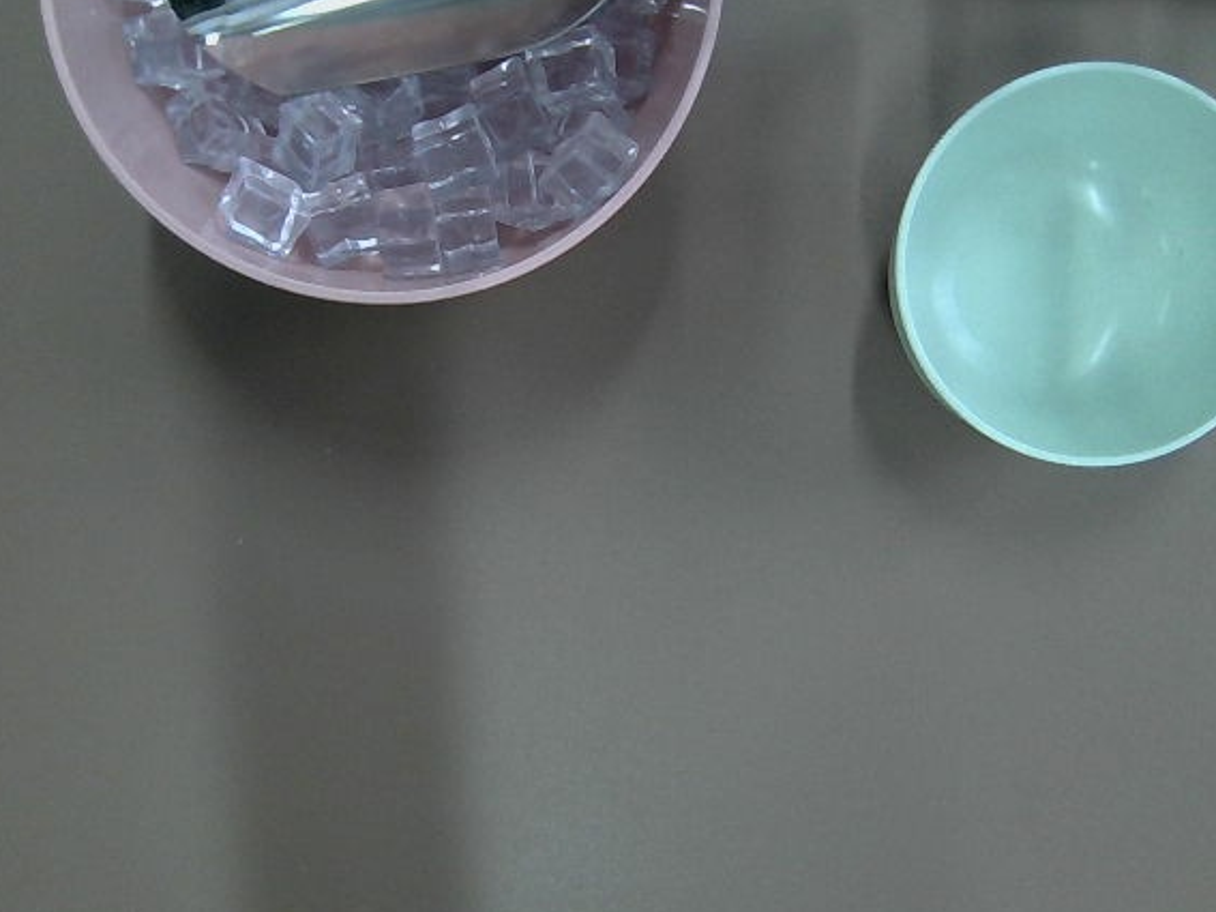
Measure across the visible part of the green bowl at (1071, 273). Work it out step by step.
Actual size ~ 13.5 cm
Edge pixels: (1072, 65), (1072, 462)
Size in pixels = 462 - 65 = 397 px
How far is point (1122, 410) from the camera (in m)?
0.365
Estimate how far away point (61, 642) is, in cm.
39.4
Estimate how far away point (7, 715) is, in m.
0.395
